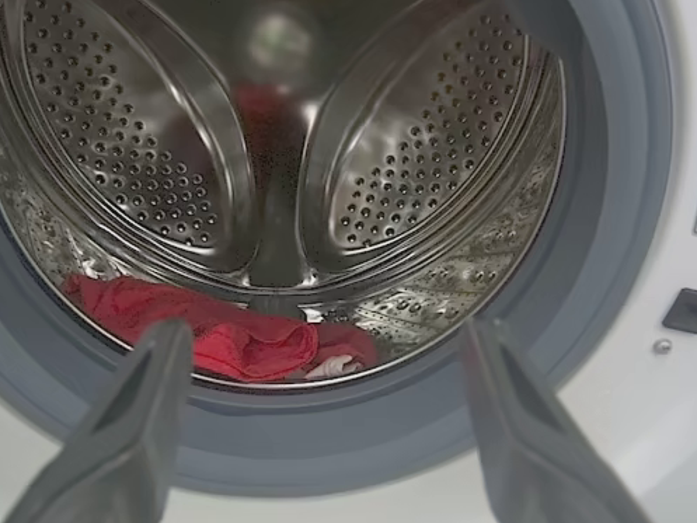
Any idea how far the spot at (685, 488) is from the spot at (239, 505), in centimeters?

Somewhere around 24.4 centimeters.

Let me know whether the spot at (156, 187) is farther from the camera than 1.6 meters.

No

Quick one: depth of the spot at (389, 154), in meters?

The camera is 0.701 meters from the spot at (389, 154).

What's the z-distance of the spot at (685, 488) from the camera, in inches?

It's roughly 14.5 inches from the lens.

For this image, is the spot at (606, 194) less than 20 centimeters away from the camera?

No

